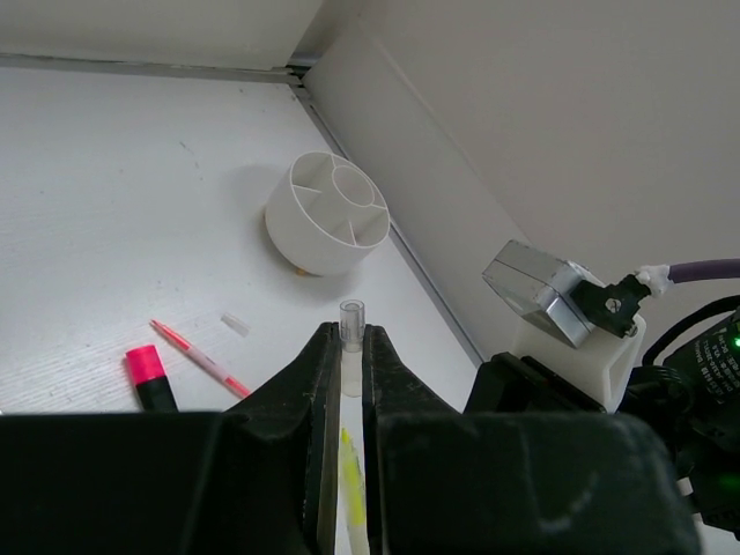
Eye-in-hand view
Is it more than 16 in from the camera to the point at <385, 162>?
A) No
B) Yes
B) Yes

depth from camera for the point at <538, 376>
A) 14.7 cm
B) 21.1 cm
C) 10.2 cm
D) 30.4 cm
B) 21.1 cm

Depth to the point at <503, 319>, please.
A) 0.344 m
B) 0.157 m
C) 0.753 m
C) 0.753 m

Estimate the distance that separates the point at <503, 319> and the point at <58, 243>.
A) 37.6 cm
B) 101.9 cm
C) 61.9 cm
C) 61.9 cm

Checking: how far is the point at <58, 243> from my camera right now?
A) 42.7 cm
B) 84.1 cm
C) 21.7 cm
A) 42.7 cm

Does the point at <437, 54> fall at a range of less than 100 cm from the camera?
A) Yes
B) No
A) Yes

